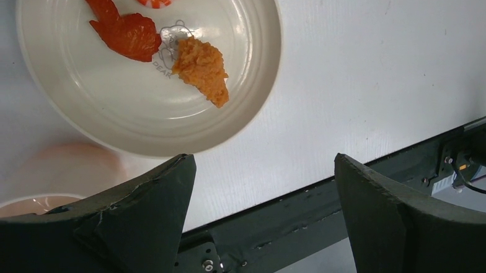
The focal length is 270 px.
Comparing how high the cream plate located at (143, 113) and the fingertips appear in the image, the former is higher.
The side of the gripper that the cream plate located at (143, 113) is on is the left.
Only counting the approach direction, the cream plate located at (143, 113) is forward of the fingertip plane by 0.083 m.
